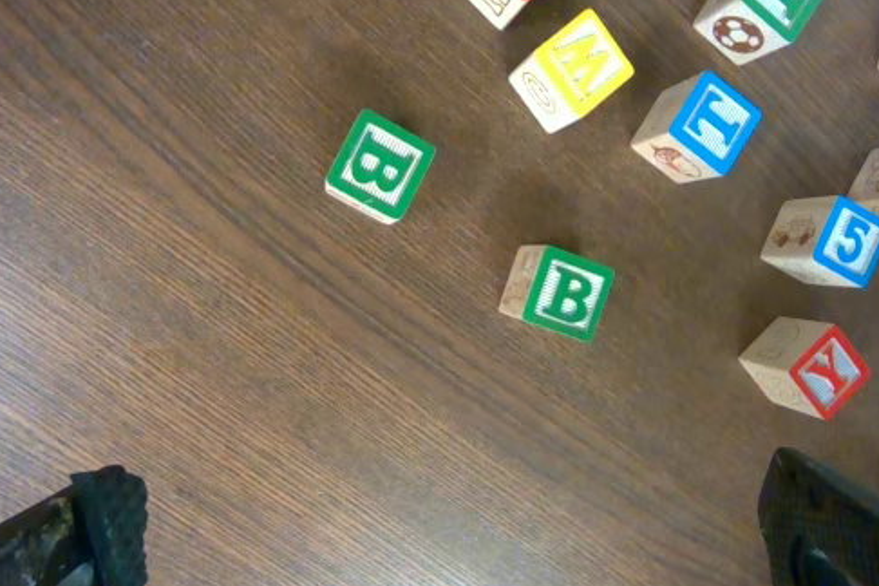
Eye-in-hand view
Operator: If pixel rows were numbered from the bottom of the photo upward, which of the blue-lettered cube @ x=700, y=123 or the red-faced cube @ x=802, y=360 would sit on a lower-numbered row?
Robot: The red-faced cube.
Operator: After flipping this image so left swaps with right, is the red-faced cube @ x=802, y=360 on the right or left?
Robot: Left.
